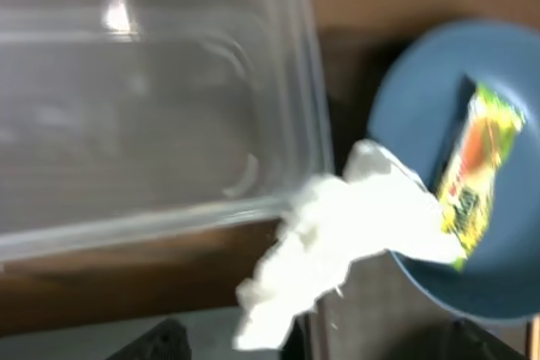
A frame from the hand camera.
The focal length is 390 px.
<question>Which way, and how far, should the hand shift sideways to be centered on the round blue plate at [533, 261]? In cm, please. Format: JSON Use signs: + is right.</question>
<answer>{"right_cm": 16.7}</answer>
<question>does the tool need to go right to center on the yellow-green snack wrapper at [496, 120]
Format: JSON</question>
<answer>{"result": true}</answer>
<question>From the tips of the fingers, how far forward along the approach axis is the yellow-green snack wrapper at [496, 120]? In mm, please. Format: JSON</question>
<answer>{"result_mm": 216}</answer>
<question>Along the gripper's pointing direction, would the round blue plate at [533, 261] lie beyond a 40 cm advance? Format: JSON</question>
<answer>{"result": false}</answer>
